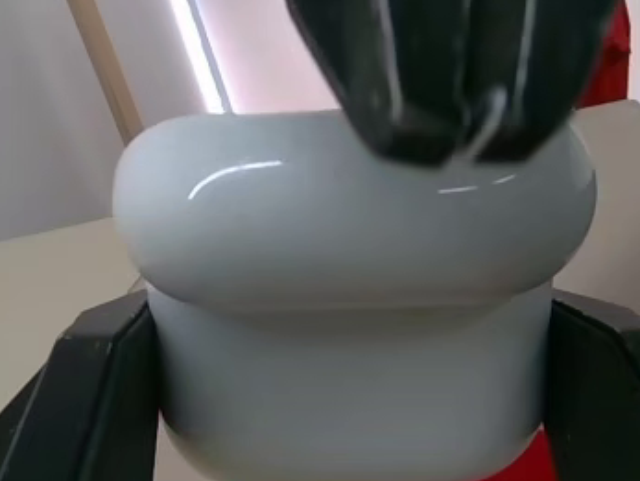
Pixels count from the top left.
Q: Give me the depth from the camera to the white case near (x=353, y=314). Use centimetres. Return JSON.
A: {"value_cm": 8.1}
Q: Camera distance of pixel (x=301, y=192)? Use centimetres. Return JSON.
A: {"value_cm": 7.1}
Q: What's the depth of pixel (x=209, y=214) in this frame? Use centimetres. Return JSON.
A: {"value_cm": 7.1}
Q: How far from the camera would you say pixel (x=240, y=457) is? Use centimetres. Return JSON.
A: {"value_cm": 8.8}
